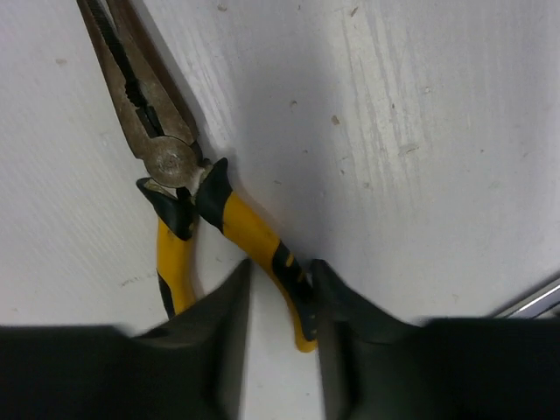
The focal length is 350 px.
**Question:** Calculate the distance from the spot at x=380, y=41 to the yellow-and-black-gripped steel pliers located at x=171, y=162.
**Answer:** 3.0 inches

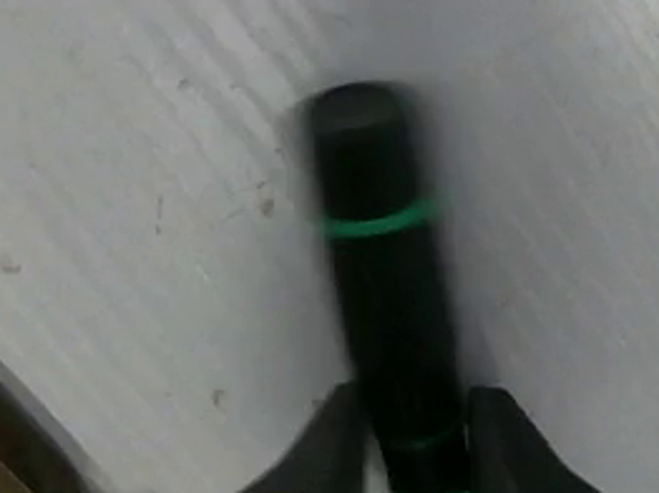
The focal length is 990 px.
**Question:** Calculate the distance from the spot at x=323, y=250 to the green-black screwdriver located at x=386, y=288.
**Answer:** 0.5 inches

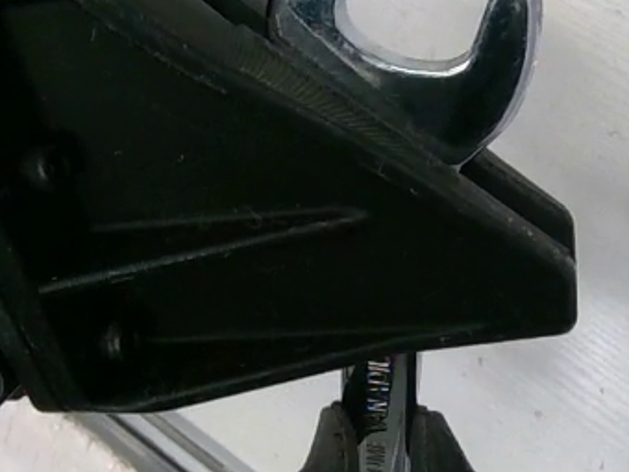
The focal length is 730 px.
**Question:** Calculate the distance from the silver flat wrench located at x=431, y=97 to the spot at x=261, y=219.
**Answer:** 1.3 inches

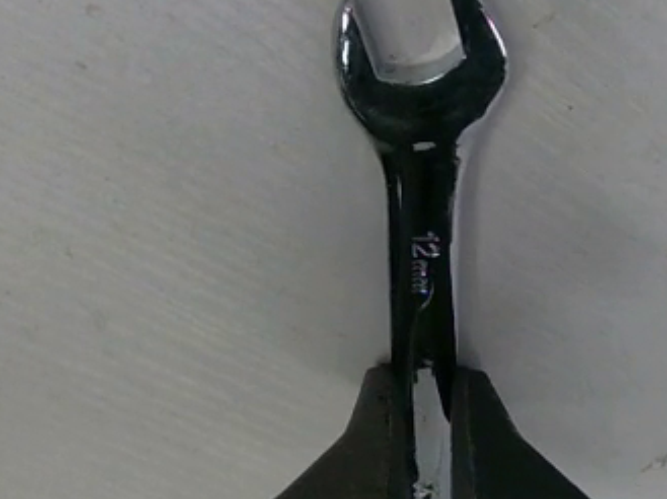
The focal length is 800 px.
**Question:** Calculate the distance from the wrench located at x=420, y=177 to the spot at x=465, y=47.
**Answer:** 0.8 inches

